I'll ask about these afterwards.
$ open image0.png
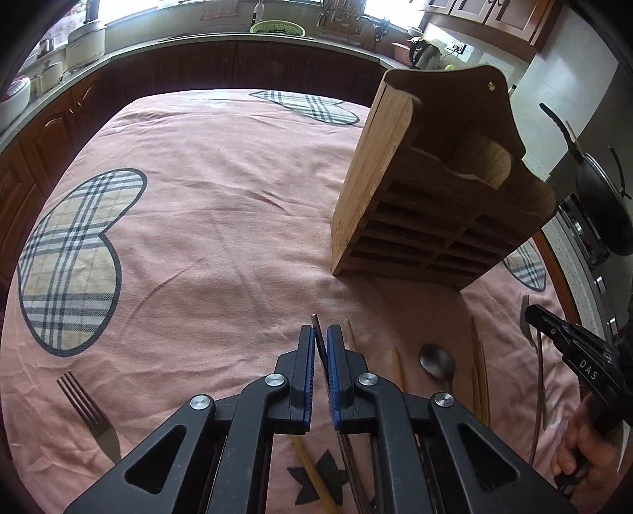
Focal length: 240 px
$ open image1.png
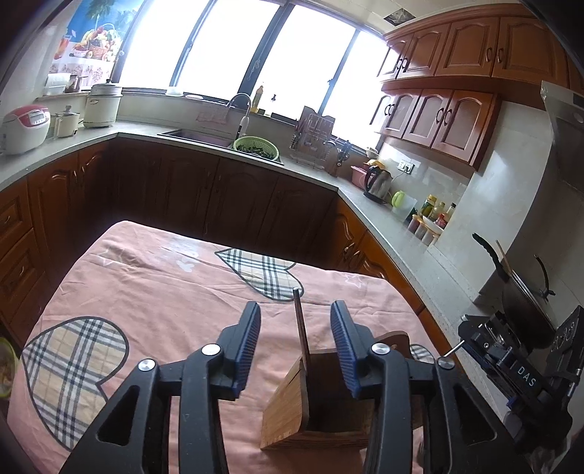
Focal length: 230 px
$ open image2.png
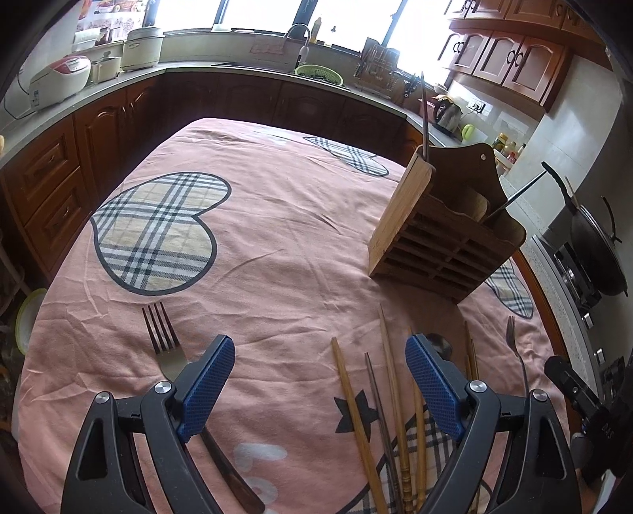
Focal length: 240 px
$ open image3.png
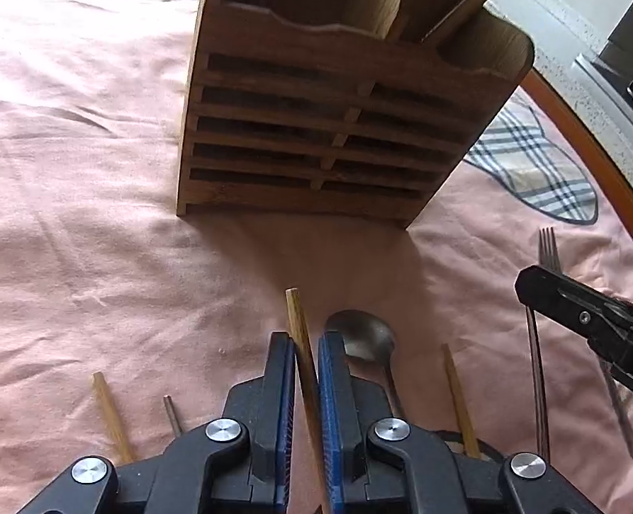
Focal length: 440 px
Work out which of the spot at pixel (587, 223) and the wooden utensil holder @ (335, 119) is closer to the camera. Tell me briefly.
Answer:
It looks like the wooden utensil holder @ (335, 119) is nearer.
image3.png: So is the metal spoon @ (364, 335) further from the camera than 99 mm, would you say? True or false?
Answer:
true
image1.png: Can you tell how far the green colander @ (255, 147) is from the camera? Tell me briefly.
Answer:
I'd say 1481 mm.
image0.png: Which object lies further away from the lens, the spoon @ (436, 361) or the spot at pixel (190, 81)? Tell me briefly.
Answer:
I think the spot at pixel (190, 81).
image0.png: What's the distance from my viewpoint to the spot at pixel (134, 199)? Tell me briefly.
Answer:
The depth is 185 mm.
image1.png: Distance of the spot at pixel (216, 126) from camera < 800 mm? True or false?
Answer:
false
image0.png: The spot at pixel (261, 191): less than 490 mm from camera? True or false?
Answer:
true
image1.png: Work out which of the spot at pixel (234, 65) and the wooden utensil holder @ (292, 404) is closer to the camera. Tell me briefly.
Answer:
It's the wooden utensil holder @ (292, 404).
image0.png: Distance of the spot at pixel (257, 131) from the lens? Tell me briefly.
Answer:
About 278 mm.
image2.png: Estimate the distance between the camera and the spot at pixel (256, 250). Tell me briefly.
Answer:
252 mm from the camera.
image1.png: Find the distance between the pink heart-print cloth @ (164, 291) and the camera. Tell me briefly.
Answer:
About 336 mm from the camera.
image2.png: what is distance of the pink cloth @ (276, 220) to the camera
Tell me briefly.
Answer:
292 mm or so.
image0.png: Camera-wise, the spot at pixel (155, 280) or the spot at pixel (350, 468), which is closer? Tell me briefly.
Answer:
Closer: the spot at pixel (350, 468)
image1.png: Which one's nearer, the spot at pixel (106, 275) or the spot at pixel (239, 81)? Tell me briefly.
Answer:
I'd say the spot at pixel (106, 275).
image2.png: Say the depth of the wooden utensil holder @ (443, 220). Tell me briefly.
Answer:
Looks like 208 mm.
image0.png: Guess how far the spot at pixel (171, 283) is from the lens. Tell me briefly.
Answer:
I'd say 157 mm.
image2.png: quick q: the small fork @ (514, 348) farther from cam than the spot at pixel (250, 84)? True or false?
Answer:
false
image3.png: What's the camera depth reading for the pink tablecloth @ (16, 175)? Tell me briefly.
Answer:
I'd estimate 201 mm.
